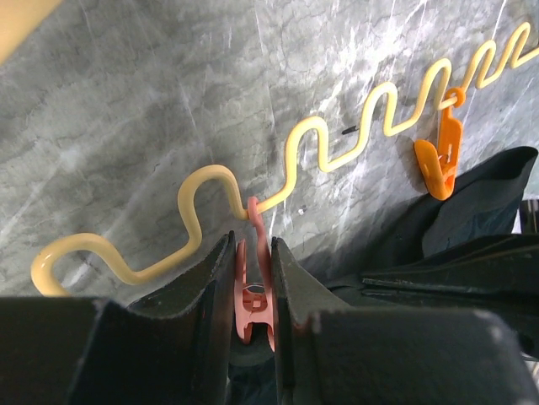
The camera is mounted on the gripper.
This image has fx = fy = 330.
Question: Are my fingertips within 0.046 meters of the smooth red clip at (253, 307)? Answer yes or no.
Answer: yes

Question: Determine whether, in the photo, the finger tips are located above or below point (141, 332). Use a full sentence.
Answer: In the photo, the finger tips are above point (141, 332).

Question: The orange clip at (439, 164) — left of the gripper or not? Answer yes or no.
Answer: no

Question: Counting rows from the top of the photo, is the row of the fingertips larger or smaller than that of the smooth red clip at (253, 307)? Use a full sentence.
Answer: The row number is smaller for the fingertips.

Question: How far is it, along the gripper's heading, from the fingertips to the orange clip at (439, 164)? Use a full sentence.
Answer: In the gripper's forward direction, the gap from the tips to the orange clip at (439, 164) measures 8 centimeters.

